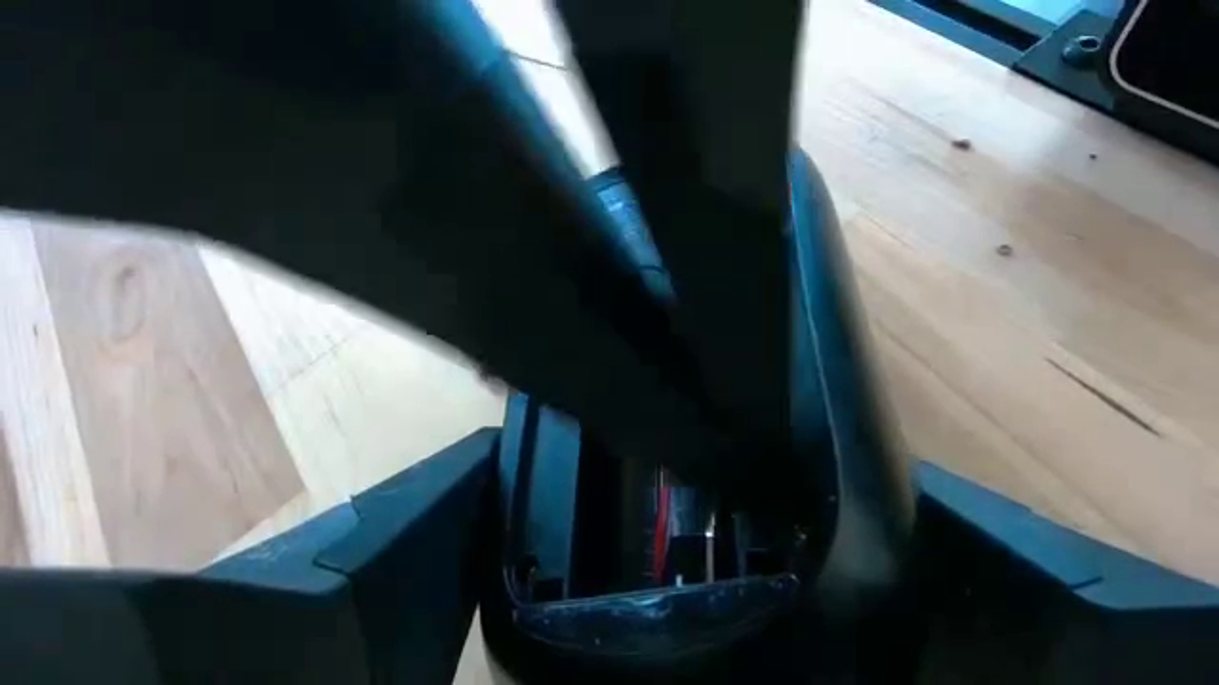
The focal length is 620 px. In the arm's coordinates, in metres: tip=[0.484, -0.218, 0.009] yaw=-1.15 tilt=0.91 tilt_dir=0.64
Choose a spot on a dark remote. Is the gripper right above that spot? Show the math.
Dark remote: at (667, 514)
Spot straight below the gripper: (672, 455)
Offset right in the picture ~ 0.003 m
Offset up in the picture ~ -0.017 m
Picture right, in the arm's axes = (cos(yaw), sin(yaw)) = (cos(-1.15), sin(-1.15)) = (0.408, -0.913)
Picture up, in the arm's axes = (-sin(yaw), cos(yaw)) = (0.913, 0.408)
Move = offset right * picture right + offset up * picture up = 0.003 * (0.408, -0.913) + (-0.017) * (0.913, 0.408) = (-0.014, -0.010) m
Target = tip + move = (0.484, -0.218) + (-0.014, -0.010) = (0.470, -0.228) m
Length of the move = sqrt((-0.014)**2 + (-0.010)**2) = 0.017 m
Lined up (within 0.02 m)? 0.017 < 0.02, so yes
